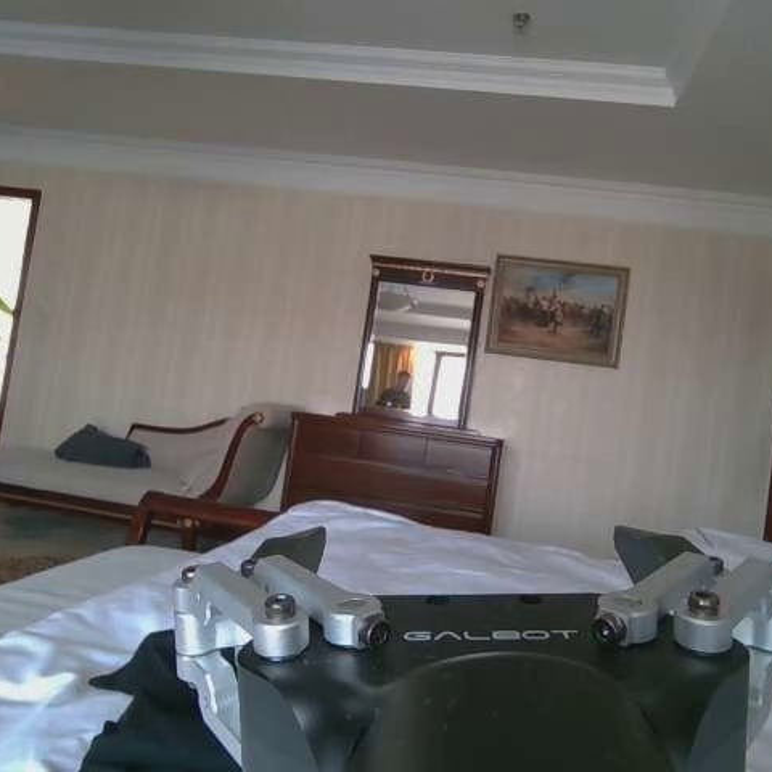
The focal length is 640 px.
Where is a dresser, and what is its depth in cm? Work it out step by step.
Location: (431, 475)
Endpoints: (288, 458), (496, 482)
Apparent span = √((496 - 288)² + (482 - 458)²) = 209 px
Real span ≈ 109.3 cm
Distance = focal length · real span / apparent span = 640 · 109.3 / 209 = 334.7 cm
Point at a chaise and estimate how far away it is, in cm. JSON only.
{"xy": [225, 459], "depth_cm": 311.3}
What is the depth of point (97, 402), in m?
3.906
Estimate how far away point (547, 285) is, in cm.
366.2
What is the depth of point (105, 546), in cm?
325.5
